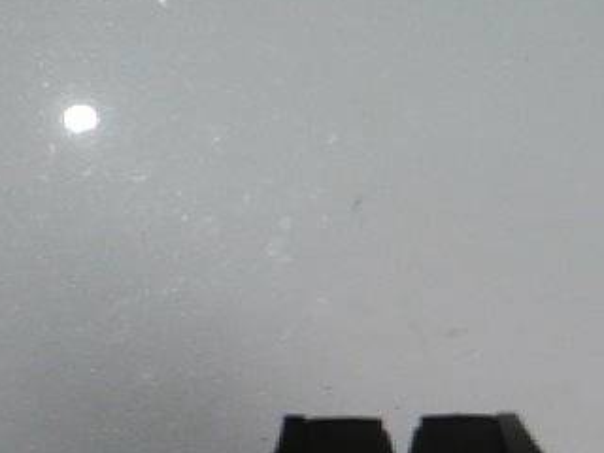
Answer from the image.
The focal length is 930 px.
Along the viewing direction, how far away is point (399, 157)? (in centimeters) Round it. 37 centimeters
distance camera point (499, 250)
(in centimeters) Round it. 35 centimeters
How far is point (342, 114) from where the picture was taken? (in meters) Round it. 0.38 meters
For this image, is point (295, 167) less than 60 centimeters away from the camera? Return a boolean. True
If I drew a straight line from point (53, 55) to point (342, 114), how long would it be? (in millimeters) 117 millimeters
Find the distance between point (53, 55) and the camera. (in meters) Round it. 0.38 meters
